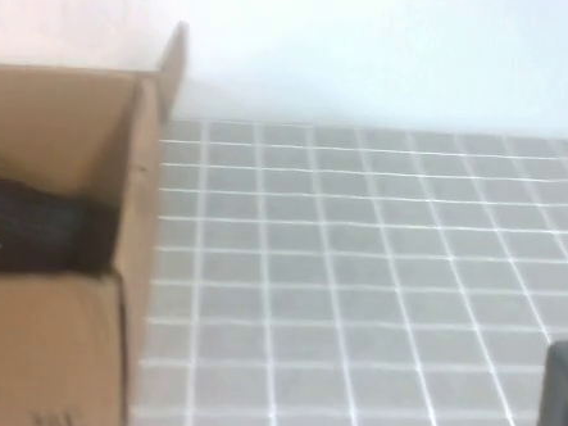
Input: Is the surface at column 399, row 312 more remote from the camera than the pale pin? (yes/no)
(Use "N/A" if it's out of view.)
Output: N/A
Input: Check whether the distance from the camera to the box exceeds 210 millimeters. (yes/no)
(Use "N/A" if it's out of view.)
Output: Yes
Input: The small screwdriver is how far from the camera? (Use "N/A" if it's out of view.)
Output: N/A
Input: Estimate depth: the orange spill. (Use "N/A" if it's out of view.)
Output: N/A
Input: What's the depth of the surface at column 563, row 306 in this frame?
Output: The range from the camera to the surface at column 563, row 306 is 548 millimeters.
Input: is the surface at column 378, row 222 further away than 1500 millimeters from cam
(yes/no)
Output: No
